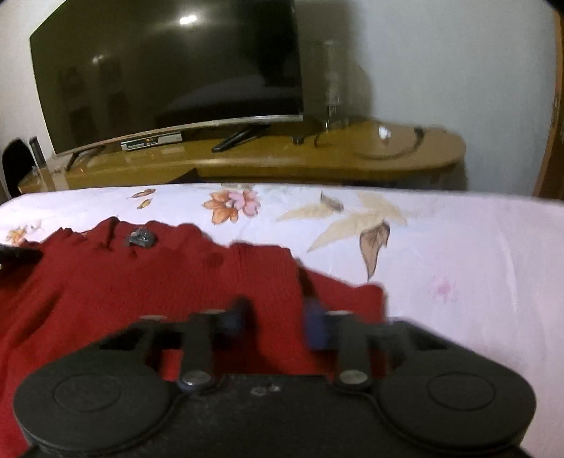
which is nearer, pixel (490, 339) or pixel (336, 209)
pixel (490, 339)
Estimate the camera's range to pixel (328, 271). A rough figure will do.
19 centimetres
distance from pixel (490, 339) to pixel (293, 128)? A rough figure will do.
72 centimetres
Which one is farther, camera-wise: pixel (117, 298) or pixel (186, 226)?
pixel (186, 226)
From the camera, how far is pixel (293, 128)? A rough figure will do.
74 centimetres
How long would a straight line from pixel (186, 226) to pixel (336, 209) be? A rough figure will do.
14 centimetres
